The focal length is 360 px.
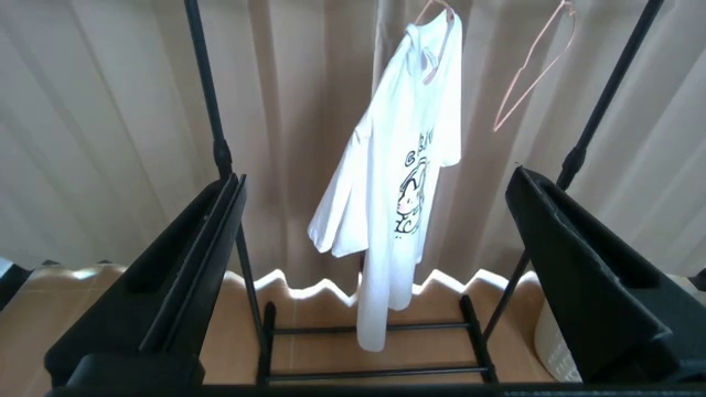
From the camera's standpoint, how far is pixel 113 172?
1.105 m

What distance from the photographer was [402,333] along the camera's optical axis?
135.0 cm

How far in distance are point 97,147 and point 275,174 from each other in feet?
1.687

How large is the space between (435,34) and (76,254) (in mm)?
1504

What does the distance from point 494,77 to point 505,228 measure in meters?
0.600

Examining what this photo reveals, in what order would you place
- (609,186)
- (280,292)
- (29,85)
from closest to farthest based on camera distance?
(29,85)
(609,186)
(280,292)

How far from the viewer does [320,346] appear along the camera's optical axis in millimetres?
1297

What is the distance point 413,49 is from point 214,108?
0.372 meters

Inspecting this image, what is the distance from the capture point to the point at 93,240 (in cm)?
133.8

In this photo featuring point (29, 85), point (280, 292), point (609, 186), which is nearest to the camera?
point (29, 85)

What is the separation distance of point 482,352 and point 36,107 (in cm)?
153.9

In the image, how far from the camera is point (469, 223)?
1274 mm

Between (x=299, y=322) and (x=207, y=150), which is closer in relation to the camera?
(x=207, y=150)

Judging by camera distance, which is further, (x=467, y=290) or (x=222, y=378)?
(x=467, y=290)

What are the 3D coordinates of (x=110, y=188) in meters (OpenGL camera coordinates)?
(-0.773, 0.033, -1.152)

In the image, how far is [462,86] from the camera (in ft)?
3.050

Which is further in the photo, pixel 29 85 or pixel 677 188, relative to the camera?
pixel 677 188

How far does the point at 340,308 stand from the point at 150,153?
0.861 metres

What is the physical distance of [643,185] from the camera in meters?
1.188

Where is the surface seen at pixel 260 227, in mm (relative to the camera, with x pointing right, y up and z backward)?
(-312, -100, -1238)

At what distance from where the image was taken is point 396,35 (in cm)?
82.9

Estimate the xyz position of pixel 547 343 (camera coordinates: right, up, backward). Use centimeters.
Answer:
(64.3, -48.0, -119.5)

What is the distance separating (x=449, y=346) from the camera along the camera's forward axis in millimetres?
1313
